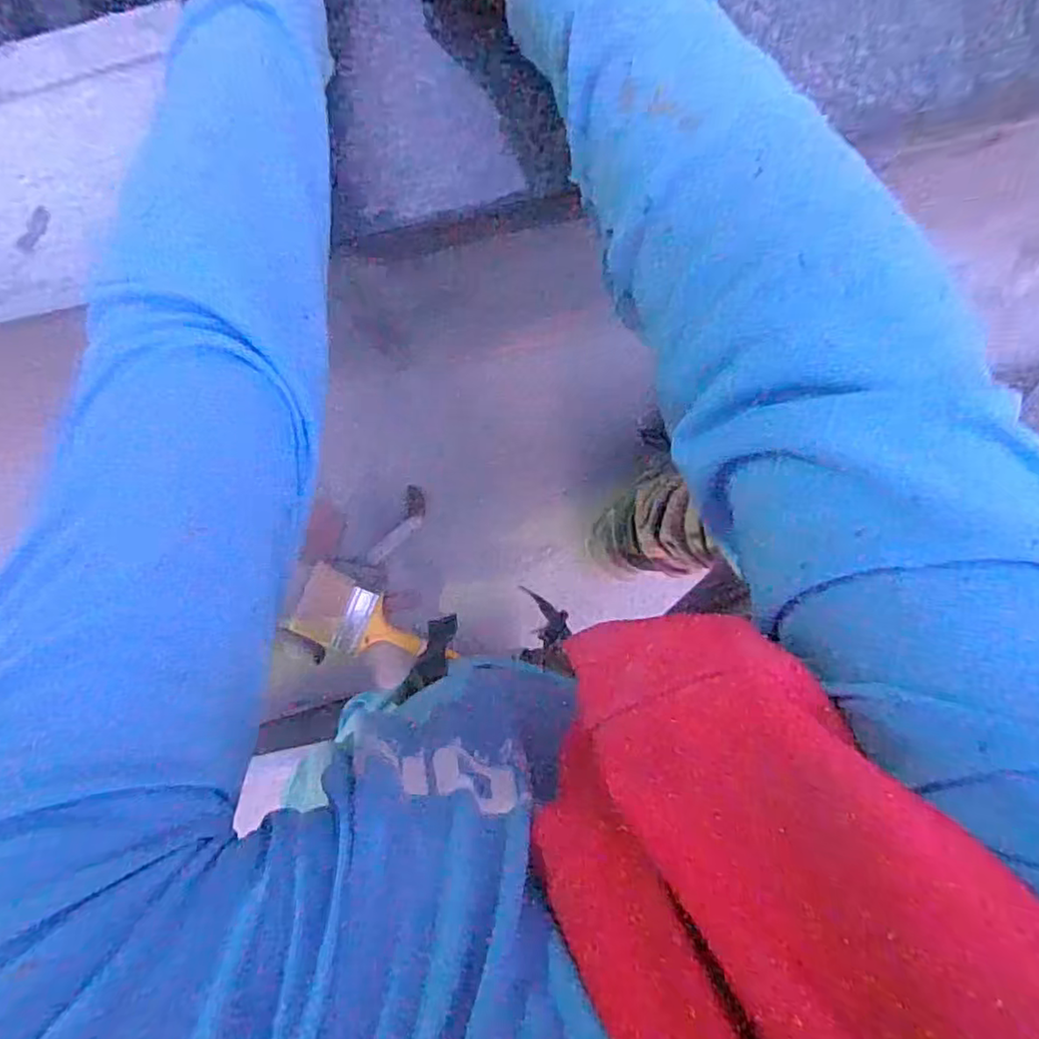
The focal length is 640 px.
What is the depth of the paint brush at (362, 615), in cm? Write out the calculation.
Opposite edges: (303, 584), (422, 650)
True size across the line of sight ≈ 18.3 cm
Size in the image = √((422 − 303)² + (650 − 584)²) = 136 px
Distance = focal length × true size / size in the image = 640 × 18.3 / 136 = 86.1 cm
